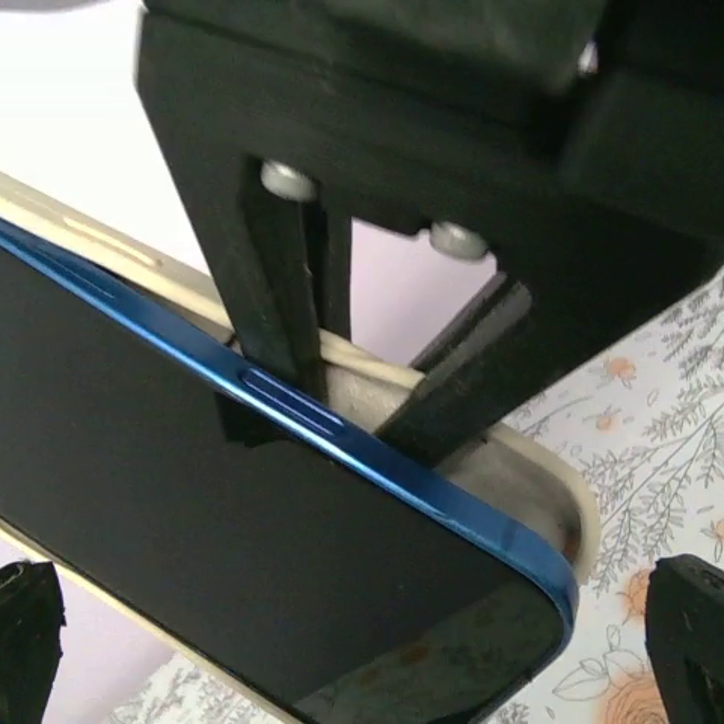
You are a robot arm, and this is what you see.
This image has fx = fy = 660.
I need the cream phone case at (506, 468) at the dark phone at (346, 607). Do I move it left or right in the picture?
left
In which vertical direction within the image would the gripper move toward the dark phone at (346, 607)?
down
